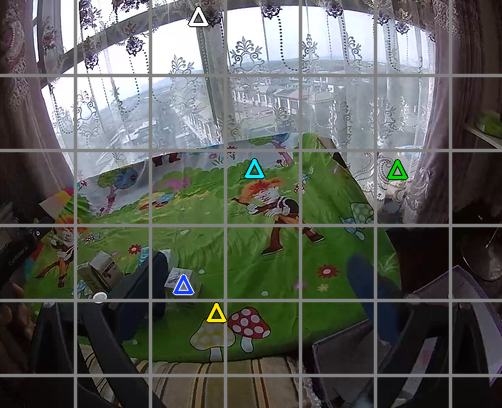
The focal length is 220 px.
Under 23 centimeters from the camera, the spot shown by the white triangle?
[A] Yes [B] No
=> [B] No
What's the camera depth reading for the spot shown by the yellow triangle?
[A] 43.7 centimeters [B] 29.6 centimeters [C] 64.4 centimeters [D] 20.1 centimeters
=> [B] 29.6 centimeters
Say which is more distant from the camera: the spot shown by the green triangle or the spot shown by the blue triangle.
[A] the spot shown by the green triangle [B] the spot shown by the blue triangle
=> [A] the spot shown by the green triangle
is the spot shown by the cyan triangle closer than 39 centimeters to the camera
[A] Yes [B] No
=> [B] No
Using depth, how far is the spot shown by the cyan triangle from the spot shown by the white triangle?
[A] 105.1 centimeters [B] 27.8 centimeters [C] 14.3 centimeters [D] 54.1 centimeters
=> [D] 54.1 centimeters
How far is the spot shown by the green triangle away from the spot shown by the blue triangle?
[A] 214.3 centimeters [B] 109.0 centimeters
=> [B] 109.0 centimeters
